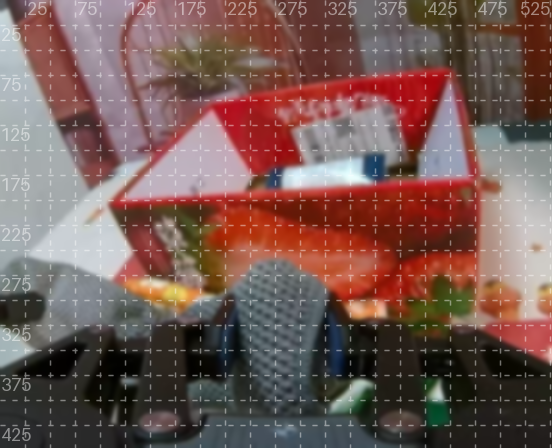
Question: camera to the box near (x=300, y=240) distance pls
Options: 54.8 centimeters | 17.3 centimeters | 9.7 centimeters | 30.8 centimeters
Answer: 30.8 centimeters

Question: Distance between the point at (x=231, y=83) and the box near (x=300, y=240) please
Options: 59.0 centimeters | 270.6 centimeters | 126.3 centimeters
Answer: 59.0 centimeters

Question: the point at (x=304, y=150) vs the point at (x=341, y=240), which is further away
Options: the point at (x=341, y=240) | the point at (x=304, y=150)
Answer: the point at (x=304, y=150)

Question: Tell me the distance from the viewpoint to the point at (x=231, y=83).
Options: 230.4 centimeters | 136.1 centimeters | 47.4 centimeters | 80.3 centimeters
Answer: 80.3 centimeters

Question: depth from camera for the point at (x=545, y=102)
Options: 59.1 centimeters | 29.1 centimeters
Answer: 59.1 centimeters

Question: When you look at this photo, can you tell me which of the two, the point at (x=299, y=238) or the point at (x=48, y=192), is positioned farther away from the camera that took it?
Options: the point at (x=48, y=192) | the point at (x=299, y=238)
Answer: the point at (x=48, y=192)

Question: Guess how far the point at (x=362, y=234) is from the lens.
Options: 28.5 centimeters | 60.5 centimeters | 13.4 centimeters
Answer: 28.5 centimeters

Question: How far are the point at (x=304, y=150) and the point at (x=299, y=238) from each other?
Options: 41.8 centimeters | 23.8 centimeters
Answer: 23.8 centimeters

